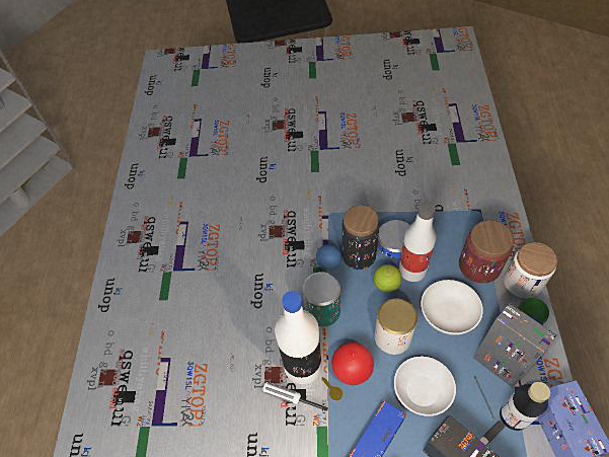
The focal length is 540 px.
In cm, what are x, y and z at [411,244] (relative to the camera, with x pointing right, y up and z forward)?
(20.8, -3.2, 106.2)

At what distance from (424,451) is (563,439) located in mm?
231

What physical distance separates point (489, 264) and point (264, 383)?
0.503 meters

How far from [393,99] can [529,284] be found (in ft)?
2.092

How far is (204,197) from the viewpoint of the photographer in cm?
133.3

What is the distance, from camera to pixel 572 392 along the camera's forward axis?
0.957m

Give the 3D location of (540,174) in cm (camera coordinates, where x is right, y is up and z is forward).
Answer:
(103.2, 23.5, 242.8)

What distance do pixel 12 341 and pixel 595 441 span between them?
2052 millimetres

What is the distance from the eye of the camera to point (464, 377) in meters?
1.054

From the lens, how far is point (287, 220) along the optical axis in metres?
1.280

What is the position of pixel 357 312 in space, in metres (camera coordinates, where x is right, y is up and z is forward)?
(0.110, -0.177, 1.140)

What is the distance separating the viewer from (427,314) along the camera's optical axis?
43.89 inches

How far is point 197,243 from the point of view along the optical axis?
125.7cm

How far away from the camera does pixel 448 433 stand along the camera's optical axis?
922mm

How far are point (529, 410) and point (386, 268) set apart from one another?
37.4 centimetres

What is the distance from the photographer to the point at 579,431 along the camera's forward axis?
3.023 ft

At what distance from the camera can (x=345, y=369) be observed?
1.005 m
